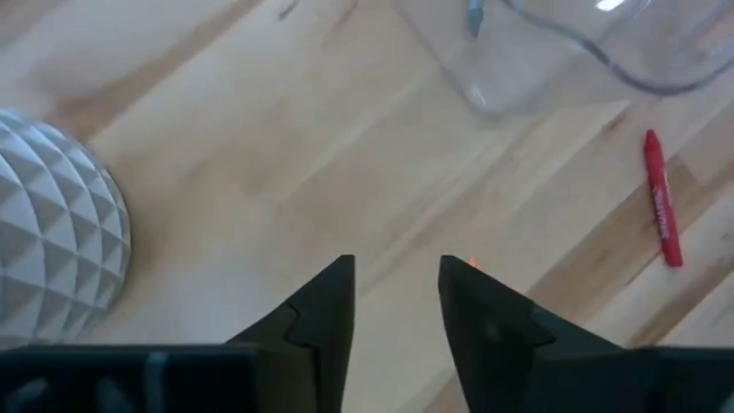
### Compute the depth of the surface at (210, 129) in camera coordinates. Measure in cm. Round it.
20 cm, roughly.

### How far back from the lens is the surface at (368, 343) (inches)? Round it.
Depth: 8 in.

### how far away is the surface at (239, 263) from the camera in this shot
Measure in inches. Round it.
Depth: 8 in.

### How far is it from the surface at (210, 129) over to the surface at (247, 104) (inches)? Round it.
Just about 1 in.

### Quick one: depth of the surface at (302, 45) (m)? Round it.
The camera is 0.20 m from the surface at (302, 45).

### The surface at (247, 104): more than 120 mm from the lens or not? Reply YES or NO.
YES

